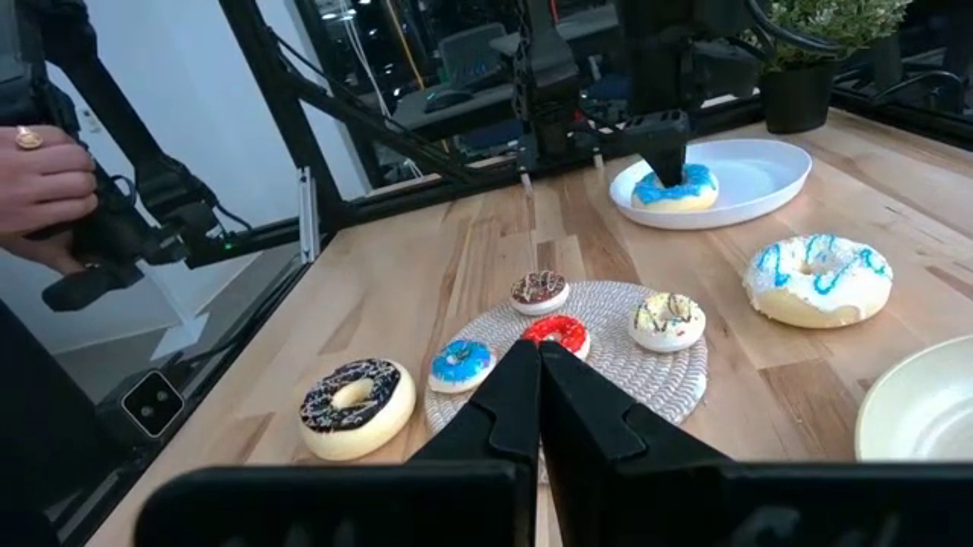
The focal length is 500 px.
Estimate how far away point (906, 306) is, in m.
0.298
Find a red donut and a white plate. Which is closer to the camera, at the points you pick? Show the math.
Red donut: at (558, 328), depth ≈ 33.7 cm
White plate: at (762, 167), depth ≈ 52.1 cm
Compare the depths: 33.7 < 52.1
Answer: red donut
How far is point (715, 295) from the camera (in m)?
0.364
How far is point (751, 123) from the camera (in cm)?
68.1
